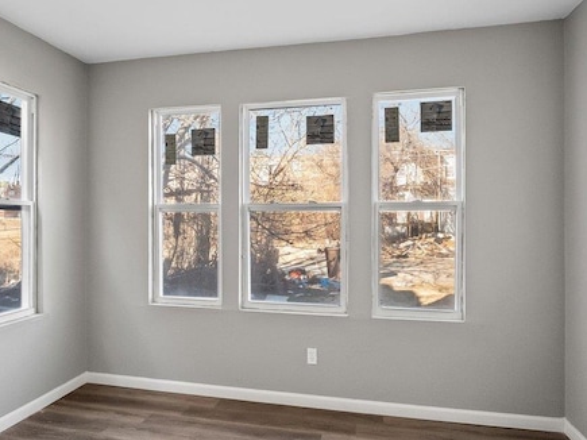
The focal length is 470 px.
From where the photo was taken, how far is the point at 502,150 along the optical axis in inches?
129

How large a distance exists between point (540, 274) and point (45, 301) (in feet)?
11.4

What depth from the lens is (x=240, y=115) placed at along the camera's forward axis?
3656 mm

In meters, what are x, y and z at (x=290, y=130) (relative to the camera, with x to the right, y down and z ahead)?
(-0.03, -0.68, 3.63)

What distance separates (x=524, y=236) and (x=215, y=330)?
2.30 meters

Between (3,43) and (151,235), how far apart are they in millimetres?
1678

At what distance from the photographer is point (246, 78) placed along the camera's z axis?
11.9ft

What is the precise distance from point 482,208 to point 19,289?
3.29m

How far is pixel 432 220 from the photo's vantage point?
11.2 feet

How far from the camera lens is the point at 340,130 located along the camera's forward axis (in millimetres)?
3537

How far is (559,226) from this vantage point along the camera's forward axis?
3238mm

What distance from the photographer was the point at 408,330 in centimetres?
339

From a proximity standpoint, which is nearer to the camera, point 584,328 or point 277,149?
point 584,328

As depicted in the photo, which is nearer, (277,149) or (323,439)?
(323,439)

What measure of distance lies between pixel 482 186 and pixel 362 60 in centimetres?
122

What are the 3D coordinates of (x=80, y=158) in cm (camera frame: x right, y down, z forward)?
(-176, -51, 382)

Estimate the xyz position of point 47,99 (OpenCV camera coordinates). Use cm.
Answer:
(-183, -90, 343)

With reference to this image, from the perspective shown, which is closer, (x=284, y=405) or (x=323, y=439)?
(x=323, y=439)

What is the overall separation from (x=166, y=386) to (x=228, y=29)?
9.02ft

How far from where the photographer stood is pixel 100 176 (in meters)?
3.87

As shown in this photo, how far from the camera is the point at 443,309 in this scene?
3.40 m
